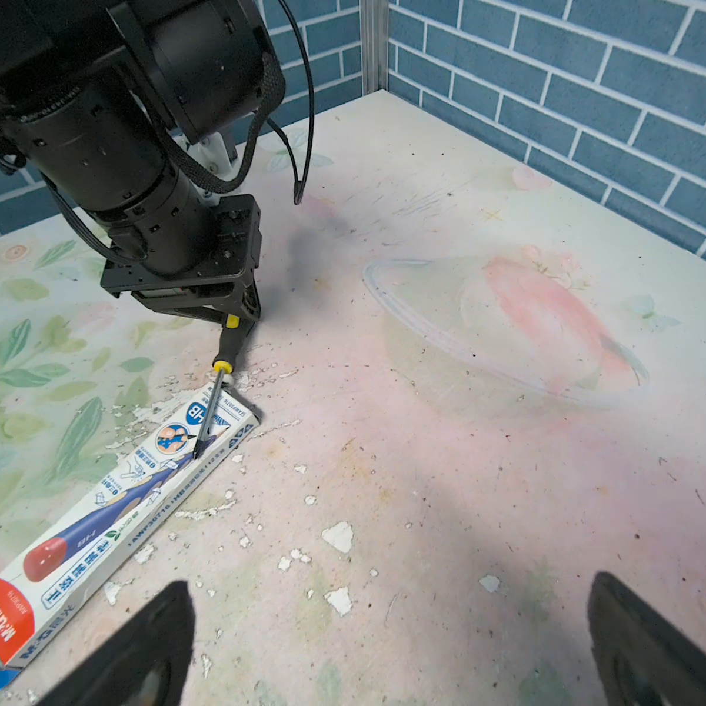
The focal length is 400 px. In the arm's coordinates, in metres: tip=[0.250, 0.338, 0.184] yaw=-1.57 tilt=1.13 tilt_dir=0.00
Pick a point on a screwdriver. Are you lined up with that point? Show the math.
Screwdriver: pixel (216, 392)
Where the gripper would land if lowered vertically: (378, 653)
Offset right in the image ≈ -0.123 m
Offset up in the image ≈ 0.155 m
Image right, in the arm's axes = (cos(yaw), sin(yaw)) = (cos(-1.57), sin(-1.57)) = (0.001, -1.000)
Image up, in the arm's axes = (-sin(yaw), cos(yaw)) = (1.000, 0.001)
Move = offset right × image right + offset up × image up = -0.123 × (0.001, -1.000) + 0.155 × (1.000, 0.001) = (0.155, 0.123) m
Target = tip + move = (0.250, 0.338) + (0.155, 0.123) = (0.405, 0.461) m
Length of the move = √(0.155² + 0.123²) = 0.198 m
Lined up (within 0.02 m)? 0.198 ≥ 0.02, so no
